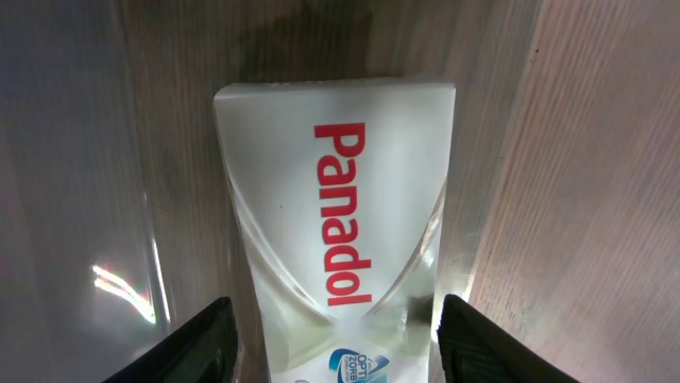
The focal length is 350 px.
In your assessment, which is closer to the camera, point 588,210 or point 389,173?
point 389,173

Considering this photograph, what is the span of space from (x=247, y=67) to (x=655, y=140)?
12.9 cm

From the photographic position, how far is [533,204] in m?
0.117

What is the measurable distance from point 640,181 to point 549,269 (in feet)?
0.137

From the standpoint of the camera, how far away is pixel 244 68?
97 millimetres

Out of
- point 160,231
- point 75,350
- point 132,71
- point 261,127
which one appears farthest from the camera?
point 75,350

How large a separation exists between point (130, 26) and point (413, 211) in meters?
0.089

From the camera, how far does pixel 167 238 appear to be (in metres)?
0.117

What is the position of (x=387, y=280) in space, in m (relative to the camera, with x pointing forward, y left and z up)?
(0.089, -0.012, -0.023)

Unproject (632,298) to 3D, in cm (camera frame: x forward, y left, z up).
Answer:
(13.6, -11.6, -4.2)

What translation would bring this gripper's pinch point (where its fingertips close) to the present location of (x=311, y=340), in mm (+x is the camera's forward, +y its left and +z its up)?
(0, 7, -8)

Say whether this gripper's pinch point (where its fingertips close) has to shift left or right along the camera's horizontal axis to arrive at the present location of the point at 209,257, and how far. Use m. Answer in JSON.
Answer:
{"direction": "left", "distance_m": 0.045}

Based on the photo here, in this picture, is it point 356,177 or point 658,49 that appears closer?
point 356,177

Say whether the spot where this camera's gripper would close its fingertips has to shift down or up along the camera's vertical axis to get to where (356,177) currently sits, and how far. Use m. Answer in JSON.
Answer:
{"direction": "up", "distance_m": 0.037}

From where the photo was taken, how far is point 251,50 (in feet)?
0.311

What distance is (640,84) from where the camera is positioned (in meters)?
0.102

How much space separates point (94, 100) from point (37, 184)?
0.036 metres

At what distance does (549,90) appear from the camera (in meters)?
0.102

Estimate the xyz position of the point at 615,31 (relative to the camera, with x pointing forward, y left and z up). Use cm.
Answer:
(9.6, -7.7, 4.5)

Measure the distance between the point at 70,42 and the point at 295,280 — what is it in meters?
0.089

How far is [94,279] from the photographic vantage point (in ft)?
0.406

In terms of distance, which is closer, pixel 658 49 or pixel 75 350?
pixel 658 49

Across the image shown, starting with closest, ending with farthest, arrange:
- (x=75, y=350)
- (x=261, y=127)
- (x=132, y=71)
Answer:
(x=261, y=127), (x=132, y=71), (x=75, y=350)

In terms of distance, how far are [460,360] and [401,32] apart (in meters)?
0.085

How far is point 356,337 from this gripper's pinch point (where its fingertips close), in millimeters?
9

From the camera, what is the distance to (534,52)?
98 millimetres

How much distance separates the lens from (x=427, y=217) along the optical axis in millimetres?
84
